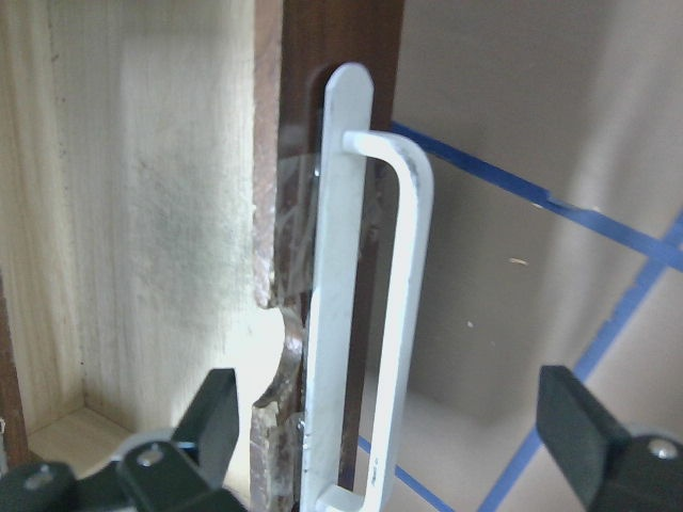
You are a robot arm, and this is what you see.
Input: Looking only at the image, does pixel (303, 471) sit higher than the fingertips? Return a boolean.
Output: False
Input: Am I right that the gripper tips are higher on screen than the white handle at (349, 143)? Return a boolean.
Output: False
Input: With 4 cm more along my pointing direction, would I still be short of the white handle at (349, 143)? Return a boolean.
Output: False
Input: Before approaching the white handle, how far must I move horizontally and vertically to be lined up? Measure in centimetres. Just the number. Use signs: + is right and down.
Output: -1.2, -7.2
